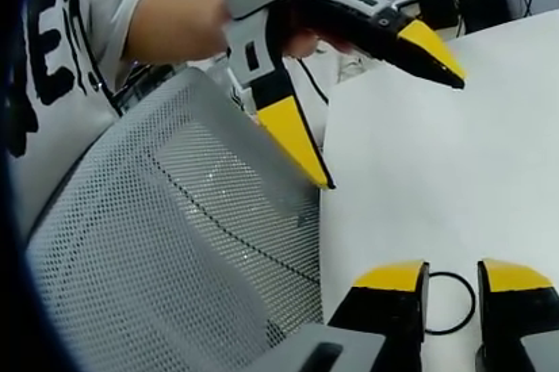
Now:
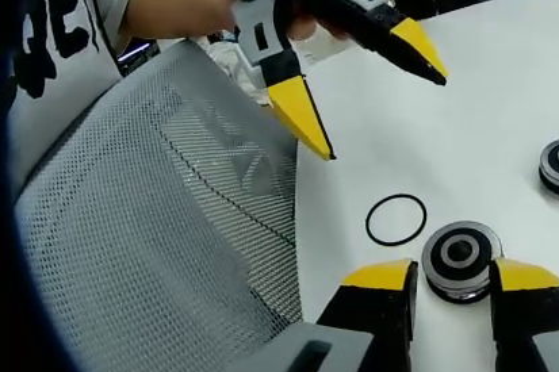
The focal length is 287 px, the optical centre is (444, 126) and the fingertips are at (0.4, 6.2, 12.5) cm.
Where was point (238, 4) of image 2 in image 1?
[230, 24]
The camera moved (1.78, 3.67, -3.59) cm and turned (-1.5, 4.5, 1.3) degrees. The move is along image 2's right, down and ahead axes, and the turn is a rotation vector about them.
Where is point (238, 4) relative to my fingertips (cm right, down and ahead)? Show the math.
Same point in image 1: (230, 24)
Lens distortion: too large to triangulate
Depth by eye: about 14.5 cm
Right of the camera: about -14.0 cm
Down from the camera: about -8.3 cm
Offset = (right, down, depth) - fingertips = (-14.0, -8.3, 14.5) - (0.4, 6.2, 12.5) = (-14.4, -14.5, 2.0) cm
Would the fingertips close on that exact spot? no
